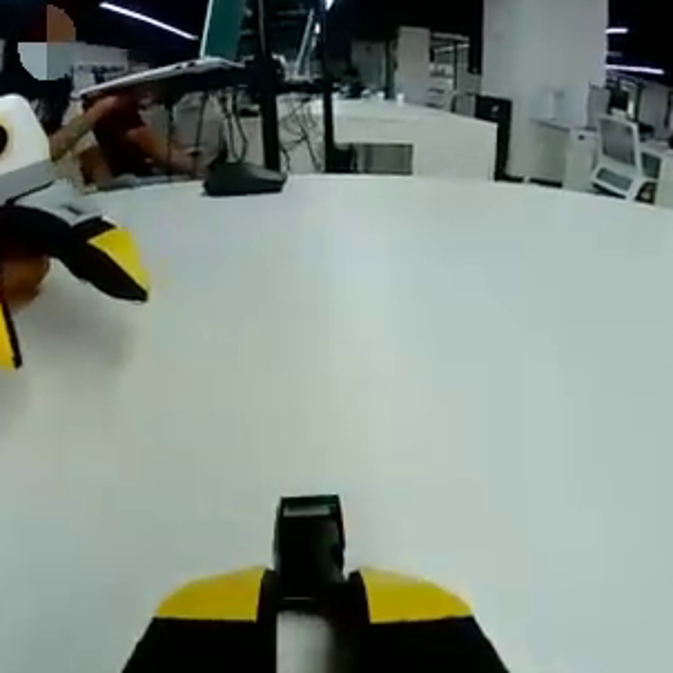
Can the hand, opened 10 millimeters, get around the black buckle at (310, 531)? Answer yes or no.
No.
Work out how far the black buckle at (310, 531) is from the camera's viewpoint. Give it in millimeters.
The distance from the camera to the black buckle at (310, 531) is 138 millimeters.
